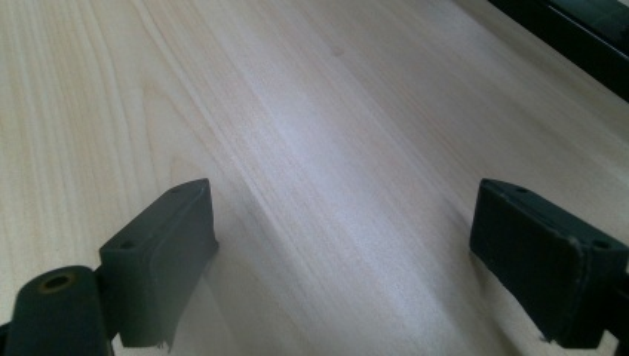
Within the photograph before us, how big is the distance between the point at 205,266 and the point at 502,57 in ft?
0.48

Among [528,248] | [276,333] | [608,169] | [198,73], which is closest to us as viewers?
[528,248]

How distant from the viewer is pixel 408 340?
88mm

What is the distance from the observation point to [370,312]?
0.300ft

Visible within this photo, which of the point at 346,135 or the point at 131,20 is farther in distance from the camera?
the point at 131,20

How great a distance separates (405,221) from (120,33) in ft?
0.51

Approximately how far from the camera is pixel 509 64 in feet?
0.45

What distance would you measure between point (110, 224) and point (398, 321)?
9.5 cm

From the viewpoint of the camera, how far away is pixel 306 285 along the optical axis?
0.313 ft

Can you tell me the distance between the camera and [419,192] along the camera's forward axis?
109 millimetres

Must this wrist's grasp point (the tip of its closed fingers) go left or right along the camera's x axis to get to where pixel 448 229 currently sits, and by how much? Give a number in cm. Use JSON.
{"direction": "right", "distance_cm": 3.4}

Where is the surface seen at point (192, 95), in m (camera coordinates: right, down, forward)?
(-0.050, -0.034, 0.132)

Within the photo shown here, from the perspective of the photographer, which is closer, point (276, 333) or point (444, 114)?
point (276, 333)

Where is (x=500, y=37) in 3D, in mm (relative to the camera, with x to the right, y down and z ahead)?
(85, -64, 145)

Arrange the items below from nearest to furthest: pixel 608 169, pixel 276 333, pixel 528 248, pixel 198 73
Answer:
pixel 528 248 < pixel 276 333 < pixel 608 169 < pixel 198 73

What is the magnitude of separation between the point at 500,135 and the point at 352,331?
0.09 meters

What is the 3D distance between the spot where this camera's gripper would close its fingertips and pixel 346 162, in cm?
1.3

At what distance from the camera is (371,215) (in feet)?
0.35

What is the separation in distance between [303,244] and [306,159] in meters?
0.03

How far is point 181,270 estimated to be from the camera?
6.9cm

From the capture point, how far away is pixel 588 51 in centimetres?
13.2

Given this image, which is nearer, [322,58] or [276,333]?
[276,333]

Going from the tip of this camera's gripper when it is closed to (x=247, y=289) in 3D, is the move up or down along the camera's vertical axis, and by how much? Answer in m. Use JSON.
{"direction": "down", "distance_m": 0.027}

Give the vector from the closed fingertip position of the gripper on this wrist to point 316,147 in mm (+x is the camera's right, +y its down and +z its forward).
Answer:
(-8, -18, 6)

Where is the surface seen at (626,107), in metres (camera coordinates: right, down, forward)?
(0.122, -0.027, 0.126)

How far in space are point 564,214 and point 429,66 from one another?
0.09 m

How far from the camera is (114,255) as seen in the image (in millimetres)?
56
